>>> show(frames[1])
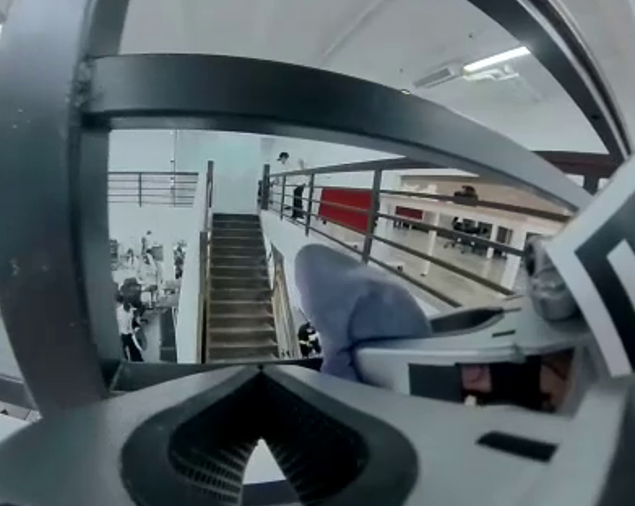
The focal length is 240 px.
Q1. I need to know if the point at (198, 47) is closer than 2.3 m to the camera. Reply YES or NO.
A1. NO

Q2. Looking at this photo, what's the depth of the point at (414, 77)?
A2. about 4.57 m

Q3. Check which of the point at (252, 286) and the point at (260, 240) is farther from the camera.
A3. the point at (260, 240)

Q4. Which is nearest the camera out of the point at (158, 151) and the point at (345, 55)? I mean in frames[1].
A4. the point at (345, 55)

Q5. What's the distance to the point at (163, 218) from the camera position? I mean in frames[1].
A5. about 5.11 m

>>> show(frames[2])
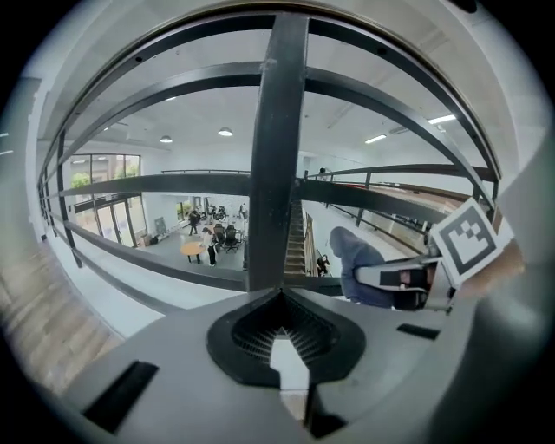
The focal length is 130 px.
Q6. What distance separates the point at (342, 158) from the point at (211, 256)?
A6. about 7.03 m

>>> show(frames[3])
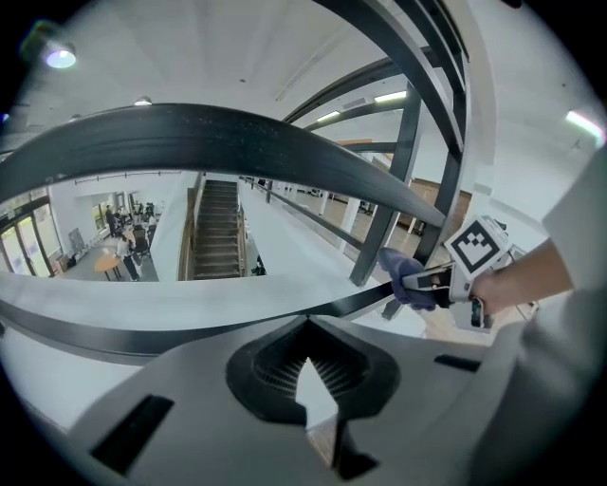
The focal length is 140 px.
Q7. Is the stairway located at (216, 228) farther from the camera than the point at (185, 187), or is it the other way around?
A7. the stairway located at (216, 228)

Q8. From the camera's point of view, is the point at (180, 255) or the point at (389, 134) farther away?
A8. the point at (389, 134)

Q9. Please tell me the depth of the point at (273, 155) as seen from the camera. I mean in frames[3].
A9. about 0.15 m

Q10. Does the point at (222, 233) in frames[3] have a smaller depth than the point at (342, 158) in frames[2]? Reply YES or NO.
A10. YES

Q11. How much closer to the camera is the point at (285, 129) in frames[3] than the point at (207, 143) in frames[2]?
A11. 5.18 m

